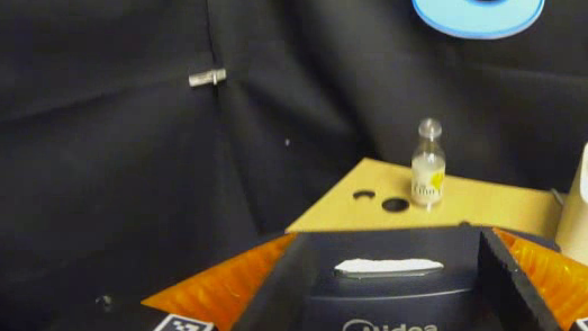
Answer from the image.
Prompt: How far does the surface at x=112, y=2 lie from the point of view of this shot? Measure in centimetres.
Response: Approximately 62.4 cm.

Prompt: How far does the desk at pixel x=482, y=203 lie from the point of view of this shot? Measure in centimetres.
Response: Approximately 62.0 cm.

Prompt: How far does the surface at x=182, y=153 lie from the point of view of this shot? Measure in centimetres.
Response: Approximately 88.2 cm.

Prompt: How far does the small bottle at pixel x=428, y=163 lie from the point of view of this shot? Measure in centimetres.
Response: Approximately 59.6 cm.

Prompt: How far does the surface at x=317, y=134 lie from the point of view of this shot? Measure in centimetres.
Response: Approximately 86.2 cm.

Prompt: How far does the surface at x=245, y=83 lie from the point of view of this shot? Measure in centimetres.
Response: Approximately 89.5 cm.

